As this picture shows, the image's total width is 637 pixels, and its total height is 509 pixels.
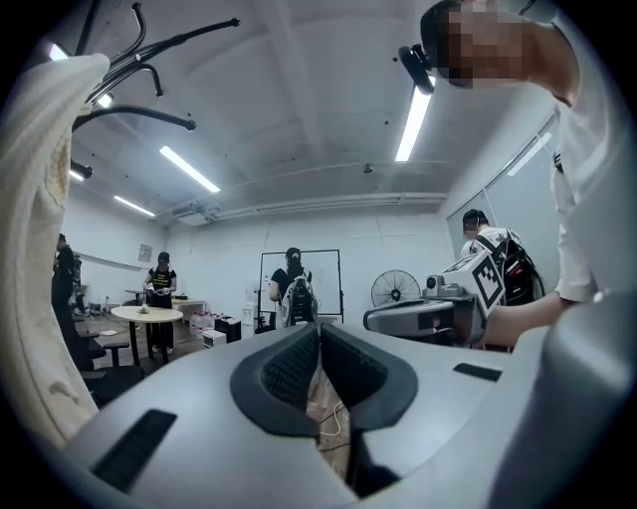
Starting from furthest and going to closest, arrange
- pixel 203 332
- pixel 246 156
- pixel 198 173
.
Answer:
1. pixel 246 156
2. pixel 203 332
3. pixel 198 173

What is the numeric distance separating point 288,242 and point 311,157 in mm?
1860

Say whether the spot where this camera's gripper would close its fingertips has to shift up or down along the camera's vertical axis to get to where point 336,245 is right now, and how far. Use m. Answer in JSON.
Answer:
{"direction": "up", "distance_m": 0.219}

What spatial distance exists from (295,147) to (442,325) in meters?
3.29

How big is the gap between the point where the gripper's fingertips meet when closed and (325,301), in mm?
1946

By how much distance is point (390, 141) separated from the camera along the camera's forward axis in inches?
91.41

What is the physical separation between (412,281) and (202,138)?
4547 mm

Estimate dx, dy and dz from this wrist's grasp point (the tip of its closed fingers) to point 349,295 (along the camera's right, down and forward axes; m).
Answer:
(0.612, 0.737, 2.588)

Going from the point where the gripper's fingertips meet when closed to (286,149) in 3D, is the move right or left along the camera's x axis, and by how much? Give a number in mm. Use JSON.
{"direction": "left", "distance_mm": 599}

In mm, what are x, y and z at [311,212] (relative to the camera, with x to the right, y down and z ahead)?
(-120, -927, 3322)

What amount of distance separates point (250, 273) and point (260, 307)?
1.27 metres

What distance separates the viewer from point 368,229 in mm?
3001

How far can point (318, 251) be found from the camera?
7.080 feet

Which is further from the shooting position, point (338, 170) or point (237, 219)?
point (237, 219)

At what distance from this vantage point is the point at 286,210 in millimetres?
2946

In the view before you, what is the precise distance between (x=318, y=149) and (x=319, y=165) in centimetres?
42.8

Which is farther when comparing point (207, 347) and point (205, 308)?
point (205, 308)

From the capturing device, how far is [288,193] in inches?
131.35

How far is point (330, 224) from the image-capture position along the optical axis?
3.16 meters

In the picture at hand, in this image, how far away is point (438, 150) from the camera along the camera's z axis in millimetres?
2077

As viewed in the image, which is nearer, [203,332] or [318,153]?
[203,332]

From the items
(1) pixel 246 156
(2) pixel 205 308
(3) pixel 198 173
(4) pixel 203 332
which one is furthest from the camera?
(2) pixel 205 308

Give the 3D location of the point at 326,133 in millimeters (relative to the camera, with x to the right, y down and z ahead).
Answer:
(191, -2159, 2292)

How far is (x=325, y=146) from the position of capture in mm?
2567

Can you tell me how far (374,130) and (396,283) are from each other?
2.74 m

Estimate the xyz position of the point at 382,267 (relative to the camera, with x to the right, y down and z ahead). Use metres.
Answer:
(1.266, 0.281, 2.731)

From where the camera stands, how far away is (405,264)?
266.3 centimetres
